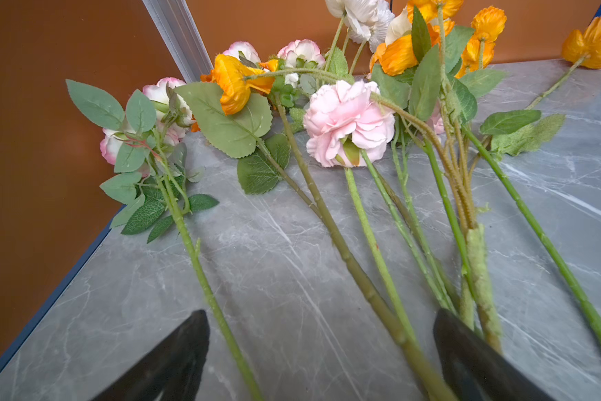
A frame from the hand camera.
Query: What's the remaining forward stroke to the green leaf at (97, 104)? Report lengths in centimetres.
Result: approx. 20 centimetres
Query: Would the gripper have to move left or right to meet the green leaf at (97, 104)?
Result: left
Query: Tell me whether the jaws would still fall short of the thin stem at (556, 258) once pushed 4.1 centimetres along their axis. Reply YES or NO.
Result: YES
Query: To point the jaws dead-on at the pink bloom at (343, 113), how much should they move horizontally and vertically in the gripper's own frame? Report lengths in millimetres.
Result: 18 millimetres to the right and 58 millimetres up
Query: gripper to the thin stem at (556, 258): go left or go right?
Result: right
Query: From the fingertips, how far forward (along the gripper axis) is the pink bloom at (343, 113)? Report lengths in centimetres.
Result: approx. 12 centimetres
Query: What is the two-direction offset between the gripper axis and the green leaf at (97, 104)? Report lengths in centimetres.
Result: 24 centimetres to the left and 5 centimetres up
